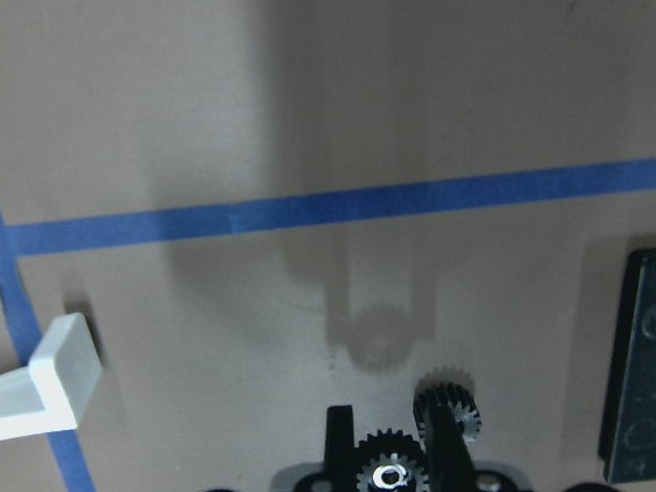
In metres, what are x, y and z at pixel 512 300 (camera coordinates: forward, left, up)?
(0.175, -0.060, -0.018)

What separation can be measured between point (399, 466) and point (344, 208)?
78 mm

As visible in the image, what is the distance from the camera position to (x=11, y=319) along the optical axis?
0.569 feet

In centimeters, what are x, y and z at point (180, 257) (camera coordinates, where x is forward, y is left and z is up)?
(16.7, 4.5, -0.4)

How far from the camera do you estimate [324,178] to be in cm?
15.9

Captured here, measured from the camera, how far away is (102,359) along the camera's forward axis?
17.9 centimetres

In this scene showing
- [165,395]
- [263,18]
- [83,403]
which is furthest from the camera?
[165,395]

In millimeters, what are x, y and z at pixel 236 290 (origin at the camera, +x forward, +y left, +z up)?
(171, 29, -14)

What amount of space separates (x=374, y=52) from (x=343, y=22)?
1.1cm

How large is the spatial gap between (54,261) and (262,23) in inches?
3.69

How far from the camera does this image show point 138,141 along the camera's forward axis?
15.4cm

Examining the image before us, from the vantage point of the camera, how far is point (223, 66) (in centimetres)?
14.7

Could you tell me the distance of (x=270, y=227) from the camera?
6.45 inches

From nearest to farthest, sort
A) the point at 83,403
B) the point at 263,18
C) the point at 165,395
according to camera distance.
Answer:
the point at 263,18, the point at 83,403, the point at 165,395

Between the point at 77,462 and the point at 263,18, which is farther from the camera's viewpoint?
the point at 77,462

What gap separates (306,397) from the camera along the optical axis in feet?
0.613

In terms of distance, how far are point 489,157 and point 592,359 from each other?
83mm

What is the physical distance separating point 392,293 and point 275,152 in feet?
0.190

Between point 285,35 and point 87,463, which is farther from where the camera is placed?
point 87,463

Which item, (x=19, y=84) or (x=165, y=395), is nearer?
(x=19, y=84)

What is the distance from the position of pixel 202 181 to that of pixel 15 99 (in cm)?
5.3

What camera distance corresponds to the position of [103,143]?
0.505 ft

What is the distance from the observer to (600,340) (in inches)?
7.12
